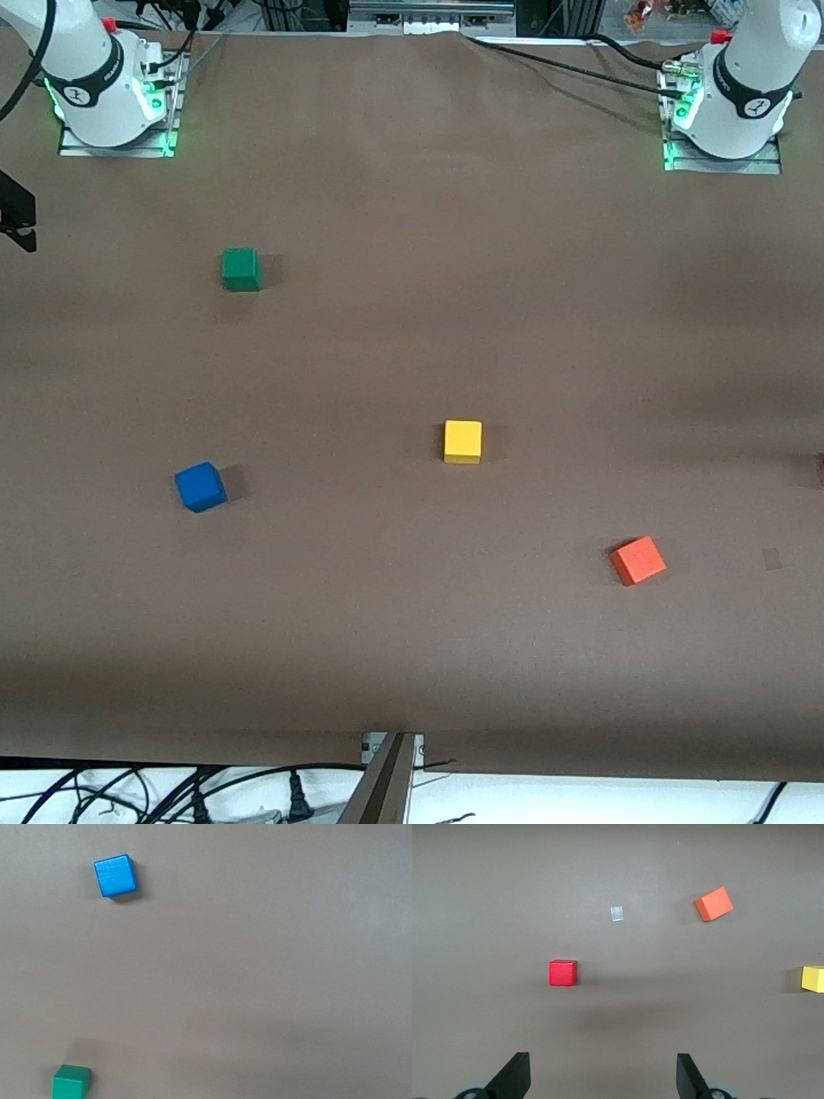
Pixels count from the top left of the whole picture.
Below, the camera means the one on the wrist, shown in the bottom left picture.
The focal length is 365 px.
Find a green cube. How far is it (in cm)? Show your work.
Pixel: (71, 1086)
Opposite edges: (51, 1083), (88, 1088)
Span in the image = sqrt((88 - 51)^2 + (1088 - 1083)^2) = 37 px
True span ≈ 5.7 cm
Distance = focal length * true span / span in the image = 365 * 5.7 / 37 = 56.2 cm
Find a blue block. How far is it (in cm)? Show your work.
Pixel: (115, 876)
Opposite edges: (111, 858), (121, 895)
Span in the image = sqrt((121 - 111)^2 + (895 - 858)^2) = 38 px
True span ≈ 5.1 cm
Distance = focal length * true span / span in the image = 365 * 5.1 / 38 = 49.0 cm
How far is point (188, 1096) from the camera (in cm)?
60.2
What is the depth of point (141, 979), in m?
0.575
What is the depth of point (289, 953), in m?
0.556
